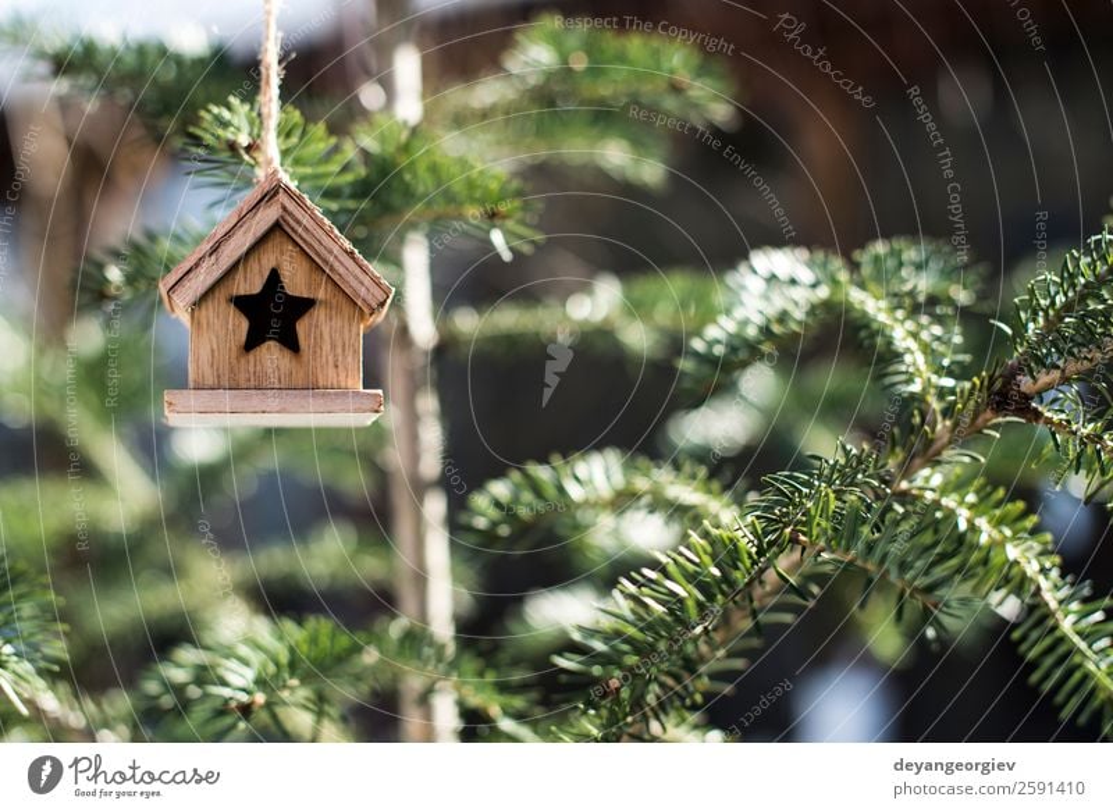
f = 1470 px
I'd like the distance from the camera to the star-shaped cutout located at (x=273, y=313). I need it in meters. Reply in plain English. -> The distance between the lens and the star-shaped cutout located at (x=273, y=313) is 0.380 meters.
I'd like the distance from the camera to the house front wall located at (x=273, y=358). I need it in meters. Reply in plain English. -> The distance between the lens and the house front wall located at (x=273, y=358) is 0.379 meters.
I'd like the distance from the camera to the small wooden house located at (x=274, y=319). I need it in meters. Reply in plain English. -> The distance between the lens and the small wooden house located at (x=274, y=319) is 0.380 meters.
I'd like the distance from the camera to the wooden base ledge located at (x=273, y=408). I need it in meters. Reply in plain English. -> The distance between the lens and the wooden base ledge located at (x=273, y=408) is 0.372 meters.
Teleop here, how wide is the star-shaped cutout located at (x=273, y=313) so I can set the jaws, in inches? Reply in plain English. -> From the image, the width of the star-shaped cutout located at (x=273, y=313) is estimated at 0.7 inches.
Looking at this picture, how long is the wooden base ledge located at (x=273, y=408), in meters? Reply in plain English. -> Tip to tip, the wooden base ledge located at (x=273, y=408) measures about 0.054 meters.
